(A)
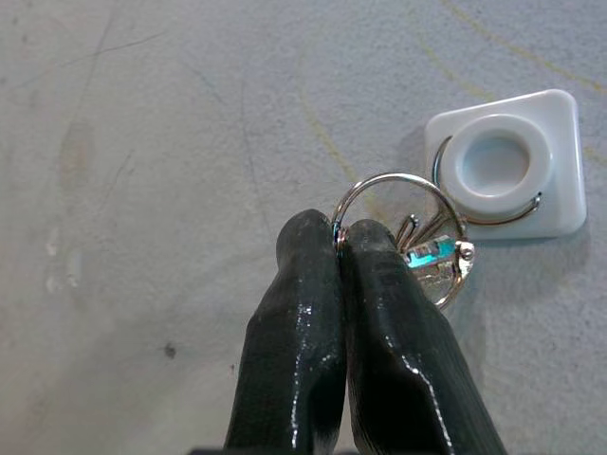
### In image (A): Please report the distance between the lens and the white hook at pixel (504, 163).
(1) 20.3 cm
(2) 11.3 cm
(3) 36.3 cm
2

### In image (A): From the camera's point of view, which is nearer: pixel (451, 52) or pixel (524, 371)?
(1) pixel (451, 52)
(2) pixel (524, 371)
2

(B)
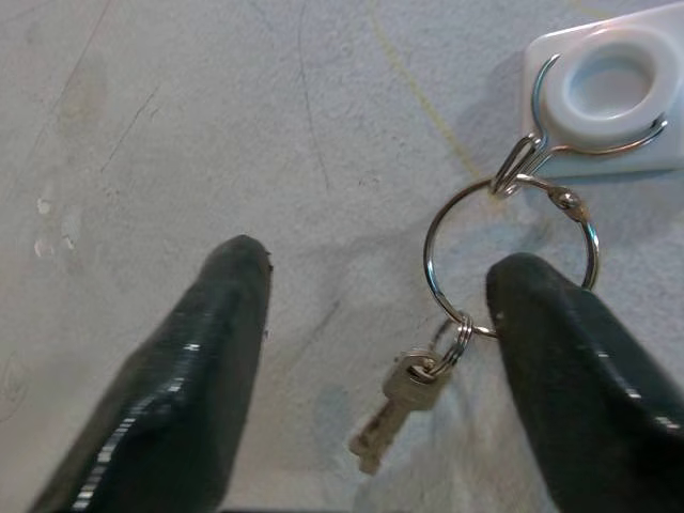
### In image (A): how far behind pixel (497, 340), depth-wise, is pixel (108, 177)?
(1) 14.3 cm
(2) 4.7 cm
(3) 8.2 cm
1

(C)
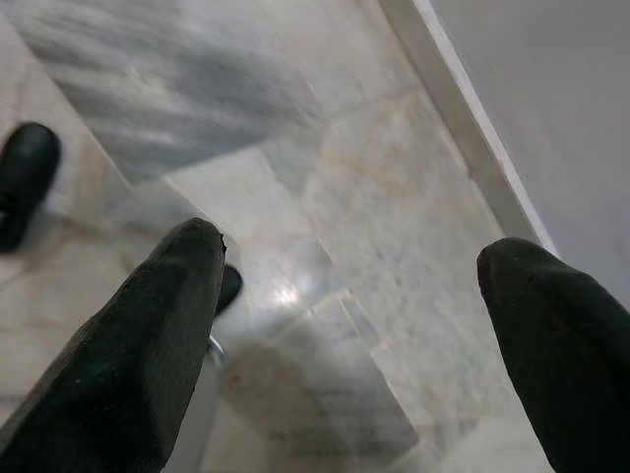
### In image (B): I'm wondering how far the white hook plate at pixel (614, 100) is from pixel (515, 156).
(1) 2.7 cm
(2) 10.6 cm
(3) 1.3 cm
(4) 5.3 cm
1

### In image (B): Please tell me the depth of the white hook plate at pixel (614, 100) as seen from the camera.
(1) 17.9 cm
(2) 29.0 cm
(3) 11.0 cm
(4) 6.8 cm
3

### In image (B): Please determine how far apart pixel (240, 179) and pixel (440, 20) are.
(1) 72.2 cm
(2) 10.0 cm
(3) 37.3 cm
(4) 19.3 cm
2

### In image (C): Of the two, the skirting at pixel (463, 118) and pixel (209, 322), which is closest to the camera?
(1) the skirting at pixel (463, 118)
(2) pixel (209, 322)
2

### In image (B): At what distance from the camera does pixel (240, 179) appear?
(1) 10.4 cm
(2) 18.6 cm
2

